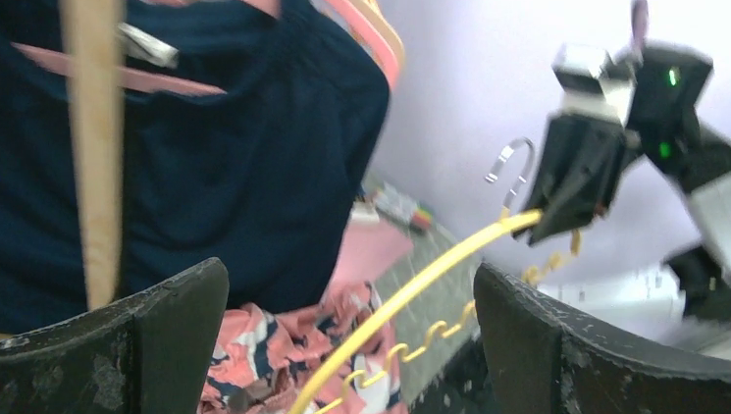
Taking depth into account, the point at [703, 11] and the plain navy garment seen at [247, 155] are 72.6cm apart.
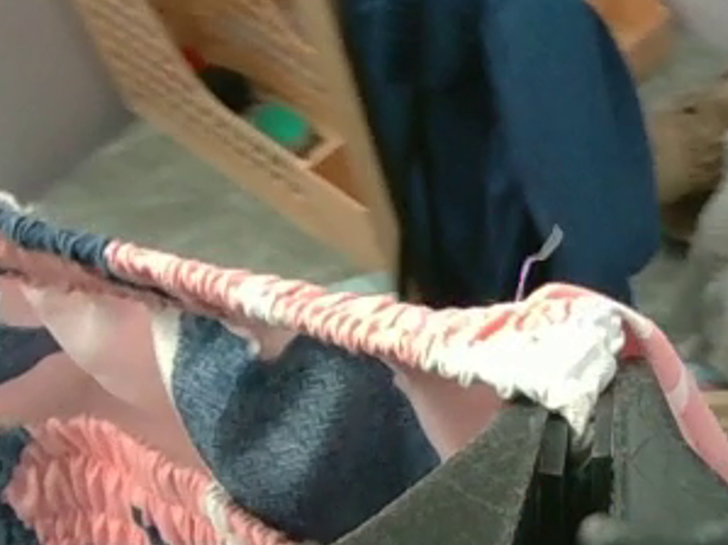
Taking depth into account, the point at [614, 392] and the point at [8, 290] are 13.8cm apart.
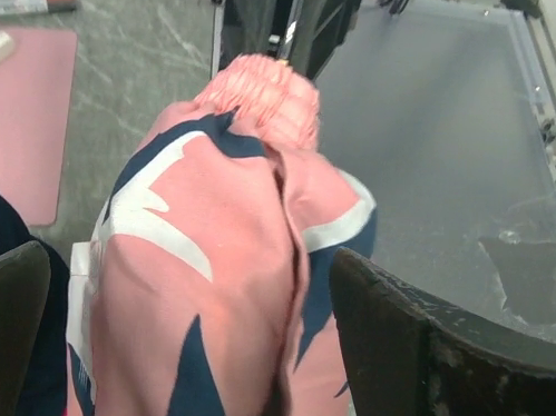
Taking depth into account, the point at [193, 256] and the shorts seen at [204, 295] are 1.1cm apart.
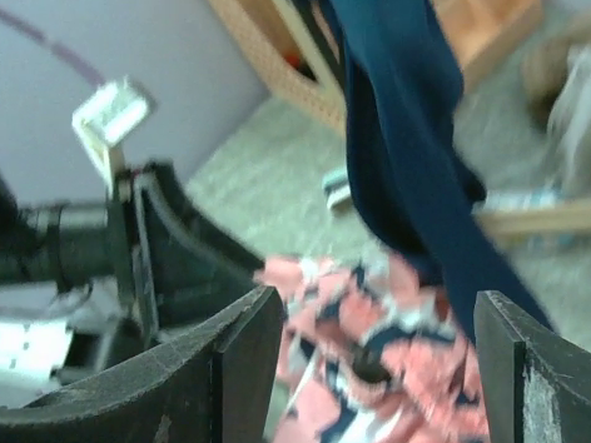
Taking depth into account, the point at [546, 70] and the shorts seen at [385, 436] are 45.6cm apart.
